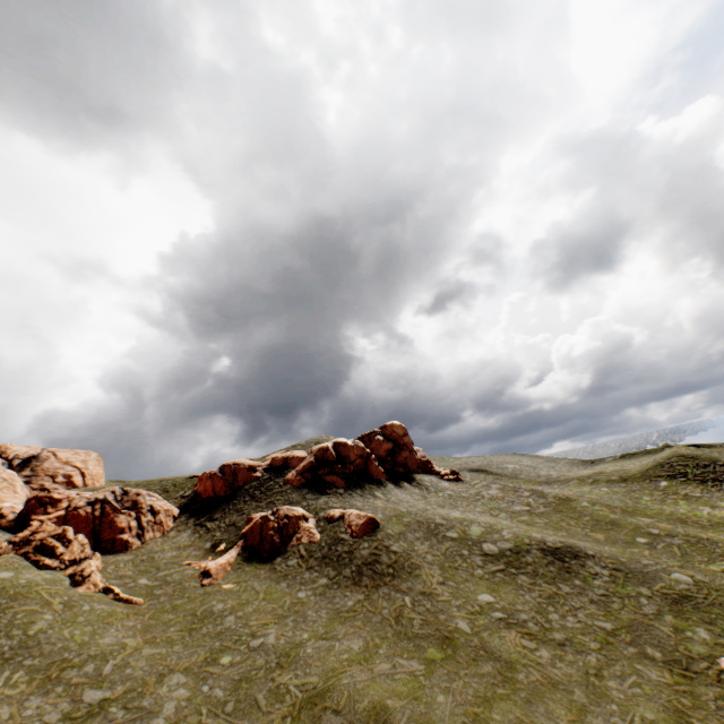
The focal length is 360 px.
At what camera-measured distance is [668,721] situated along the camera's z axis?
15.9 m

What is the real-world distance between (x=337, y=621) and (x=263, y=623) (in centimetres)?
463

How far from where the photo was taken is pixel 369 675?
59.3 ft

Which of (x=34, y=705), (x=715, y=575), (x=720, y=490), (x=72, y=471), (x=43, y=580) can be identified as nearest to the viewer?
(x=34, y=705)

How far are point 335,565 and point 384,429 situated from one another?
26265 mm

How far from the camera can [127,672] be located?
18125mm

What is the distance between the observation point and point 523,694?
17047mm

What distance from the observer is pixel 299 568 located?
2823cm

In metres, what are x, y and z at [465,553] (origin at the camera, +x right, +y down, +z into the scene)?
(8.32, 15.42, 29.11)

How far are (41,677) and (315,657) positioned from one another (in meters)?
12.9

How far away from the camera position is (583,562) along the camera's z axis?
90.4 feet

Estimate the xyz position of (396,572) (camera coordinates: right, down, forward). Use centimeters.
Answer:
(254, 1555, 2669)

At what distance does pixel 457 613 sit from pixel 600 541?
58.8 ft

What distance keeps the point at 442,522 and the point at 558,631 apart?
12.7 m

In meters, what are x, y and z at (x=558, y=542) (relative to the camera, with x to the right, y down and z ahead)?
(16.17, 14.87, 29.83)

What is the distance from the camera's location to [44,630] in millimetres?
19531

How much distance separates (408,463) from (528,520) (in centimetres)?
1739

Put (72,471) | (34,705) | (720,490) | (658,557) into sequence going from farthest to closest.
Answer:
1. (72,471)
2. (720,490)
3. (658,557)
4. (34,705)

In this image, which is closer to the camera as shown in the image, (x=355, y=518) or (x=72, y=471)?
(x=355, y=518)

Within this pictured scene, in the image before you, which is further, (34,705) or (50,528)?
(50,528)

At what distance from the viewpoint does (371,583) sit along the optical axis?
25.9 metres

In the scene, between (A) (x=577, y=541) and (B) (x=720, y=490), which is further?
(B) (x=720, y=490)

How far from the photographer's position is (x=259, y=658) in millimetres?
19469
